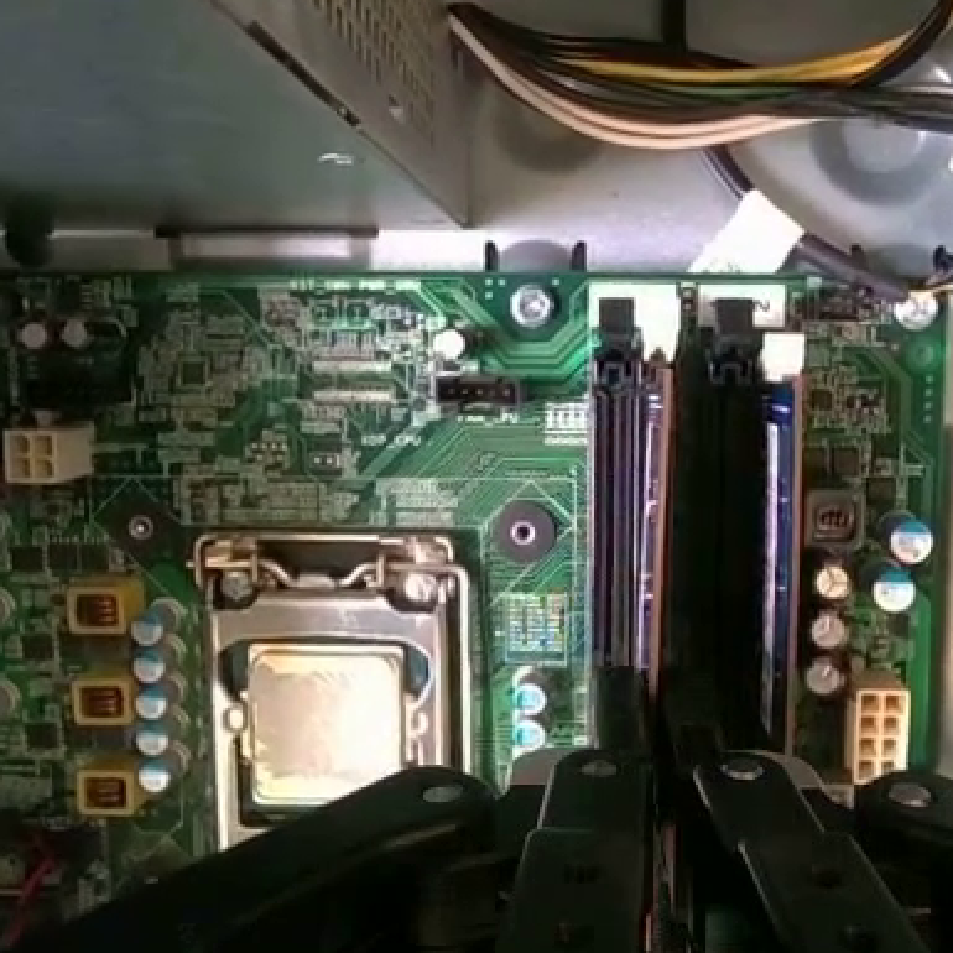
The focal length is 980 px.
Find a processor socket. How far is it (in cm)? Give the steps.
Location: (340, 632)
Opposite edges: (214, 691), (465, 671)
Apparent size = sqrt((465 - 214)^2 + (691 - 671)^2) = 252 px
Real size ≈ 4.9 cm
Depth = focal length * real size / apparent size = 980 * 4.9 / 252 = 19.1 cm
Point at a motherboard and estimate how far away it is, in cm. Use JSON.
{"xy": [174, 558], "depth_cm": 19.1}
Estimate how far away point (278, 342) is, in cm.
18.7
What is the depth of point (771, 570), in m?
0.16
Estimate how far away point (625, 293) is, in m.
0.17
